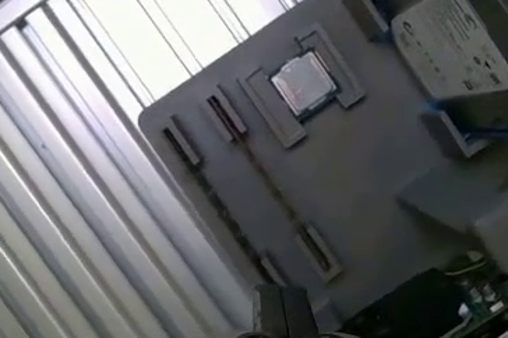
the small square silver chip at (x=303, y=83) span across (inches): 1.3
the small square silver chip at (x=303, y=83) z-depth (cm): 35.9
